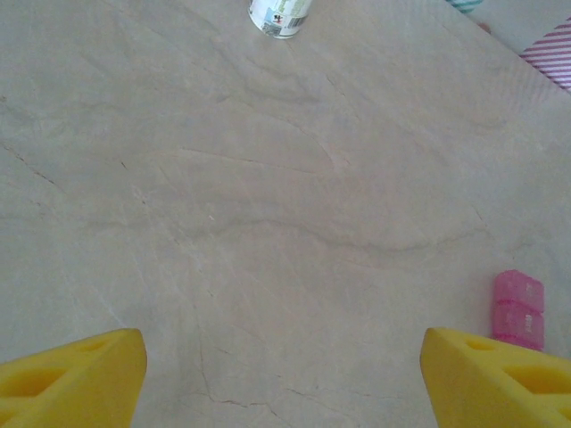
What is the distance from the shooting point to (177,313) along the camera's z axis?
21.1 cm

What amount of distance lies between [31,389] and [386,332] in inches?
9.27

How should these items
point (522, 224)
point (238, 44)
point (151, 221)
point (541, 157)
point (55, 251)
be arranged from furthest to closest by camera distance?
point (541, 157) > point (522, 224) > point (238, 44) > point (151, 221) > point (55, 251)

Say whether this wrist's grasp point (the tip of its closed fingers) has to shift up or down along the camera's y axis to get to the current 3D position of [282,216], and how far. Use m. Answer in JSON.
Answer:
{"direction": "up", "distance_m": 0.034}

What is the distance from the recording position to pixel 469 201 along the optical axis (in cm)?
33.2

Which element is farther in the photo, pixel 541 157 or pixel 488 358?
pixel 541 157

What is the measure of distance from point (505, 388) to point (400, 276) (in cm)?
22.6

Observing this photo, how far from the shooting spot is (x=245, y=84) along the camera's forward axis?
27.5 centimetres

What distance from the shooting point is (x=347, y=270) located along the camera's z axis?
0.26m

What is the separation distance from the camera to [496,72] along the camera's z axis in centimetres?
41.1

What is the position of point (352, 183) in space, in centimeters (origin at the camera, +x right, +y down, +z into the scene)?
(5.9, -2.6, 28.7)

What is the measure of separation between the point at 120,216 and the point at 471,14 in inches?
18.33

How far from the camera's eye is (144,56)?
9.82 inches

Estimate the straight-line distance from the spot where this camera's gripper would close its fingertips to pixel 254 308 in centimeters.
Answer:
14.0

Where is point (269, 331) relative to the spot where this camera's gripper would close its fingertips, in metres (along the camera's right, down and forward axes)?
(-0.008, 0.041, 0.136)

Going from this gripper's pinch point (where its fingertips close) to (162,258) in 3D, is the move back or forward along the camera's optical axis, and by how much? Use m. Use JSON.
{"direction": "forward", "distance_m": 0.124}

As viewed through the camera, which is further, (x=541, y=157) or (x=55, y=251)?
(x=541, y=157)

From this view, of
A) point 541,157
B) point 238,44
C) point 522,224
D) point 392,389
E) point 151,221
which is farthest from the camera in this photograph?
point 541,157

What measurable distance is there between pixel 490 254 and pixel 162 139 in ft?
0.99

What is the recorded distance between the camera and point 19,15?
22.5 cm

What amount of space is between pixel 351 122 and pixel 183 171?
0.15m

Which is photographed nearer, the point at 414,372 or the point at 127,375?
the point at 127,375

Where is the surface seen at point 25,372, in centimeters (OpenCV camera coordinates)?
(-5.1, 3.1, 6.9)

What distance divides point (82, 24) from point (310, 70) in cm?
17.5

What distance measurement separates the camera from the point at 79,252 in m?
0.20

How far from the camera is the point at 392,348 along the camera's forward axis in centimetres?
25.8

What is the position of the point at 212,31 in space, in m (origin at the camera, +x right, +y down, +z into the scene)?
(-0.054, -0.146, 0.277)
